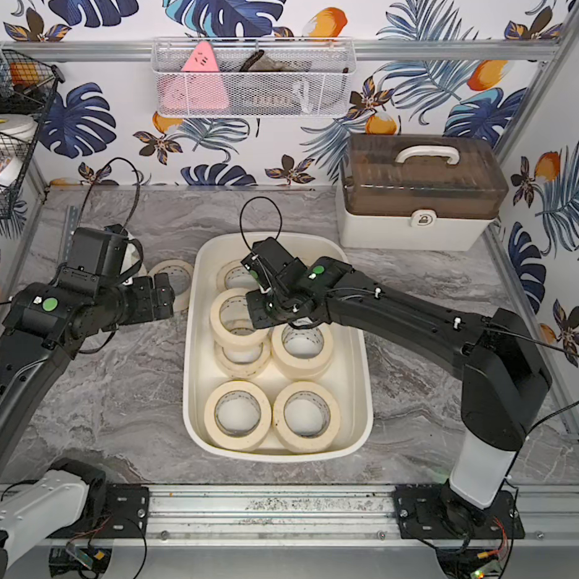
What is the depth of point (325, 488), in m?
0.789
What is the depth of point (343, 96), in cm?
94.1
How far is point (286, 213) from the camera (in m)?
1.182
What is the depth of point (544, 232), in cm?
101.5
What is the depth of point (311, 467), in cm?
81.1
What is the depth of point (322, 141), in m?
1.152
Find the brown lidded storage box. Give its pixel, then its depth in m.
(422, 192), 0.937 m
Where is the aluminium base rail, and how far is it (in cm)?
(216, 513), 76.8 cm
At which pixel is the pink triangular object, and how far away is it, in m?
(200, 86), 0.886 m
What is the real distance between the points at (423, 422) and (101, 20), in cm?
99.2
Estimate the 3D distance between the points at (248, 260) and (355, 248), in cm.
49.5
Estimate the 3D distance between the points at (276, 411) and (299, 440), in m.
0.059
